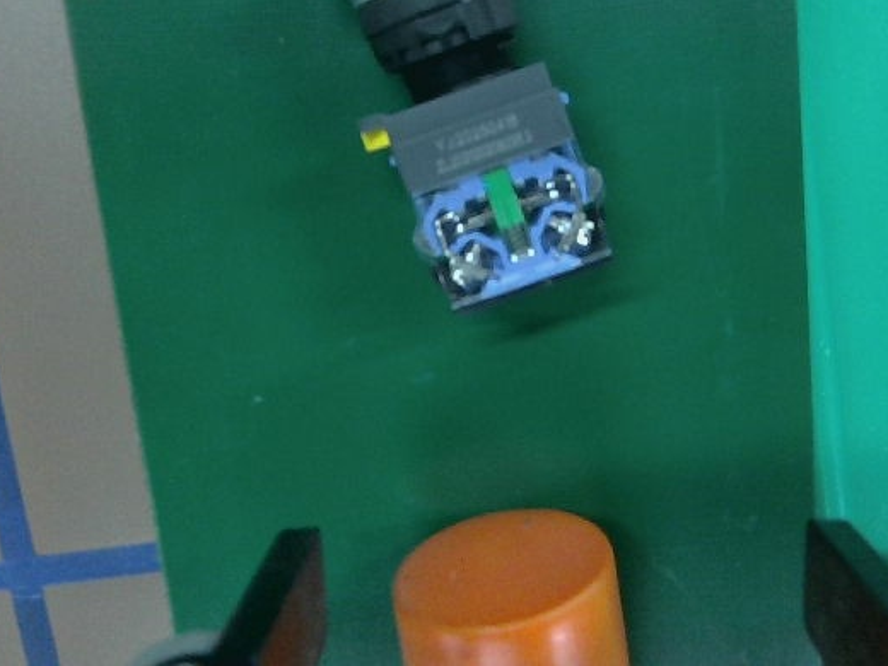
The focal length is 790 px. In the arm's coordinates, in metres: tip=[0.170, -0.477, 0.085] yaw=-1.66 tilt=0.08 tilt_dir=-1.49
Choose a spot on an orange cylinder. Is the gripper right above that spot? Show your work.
Orange cylinder: at (506, 571)
Spot straight below the gripper: (558, 542)
Gap right in the picture ≈ -0.011 m
Gap up in the picture ≈ -0.004 m
Picture right, in the arm's axes = (cos(yaw), sin(yaw)) = (cos(-1.66), sin(-1.66)) = (-0.089, -0.996)
Picture up, in the arm's axes = (-sin(yaw), cos(yaw)) = (0.996, -0.089)
Move = gap right * picture right + gap up * picture up = -0.011 * (-0.089, -0.996) + (-0.004) * (0.996, -0.089) = (-0.003, 0.011) m
New position = tip + move = (0.170, -0.477) + (-0.003, 0.011) = (0.167, -0.466) m
Length of the move = sqrt((-0.003)^2 + 0.011^2) = 0.011 m
Lined up (within 0.02 m)? 0.011 < 0.02, so yes
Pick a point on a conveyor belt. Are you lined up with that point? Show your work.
Conveyor belt: at (243, 357)
Spot straight below the gripper: (558, 542)
Gap right in the picture ≈ -0.064 m
Gap up in the picture ≈ 0.036 m
Picture right, in the arm's axes = (cos(yaw), sin(yaw)) = (cos(-1.66), sin(-1.66)) = (-0.089, -0.996)
Picture up, in the arm's axes = (-sin(yaw), cos(yaw)) = (0.996, -0.089)
Move = gap right * picture right + gap up * picture up = -0.064 * (-0.089, -0.996) + 0.036 * (0.996, -0.089) = (0.042, 0.061) m
New position = tip + move = (0.170, -0.477) + (0.042, 0.061) = (0.212, -0.416) m
Length of the move = sqrt(0.042^2 + 0.061^2) = 0.074 m
Lined up (within 0.02 m)? 0.074 >= 0.02, so no
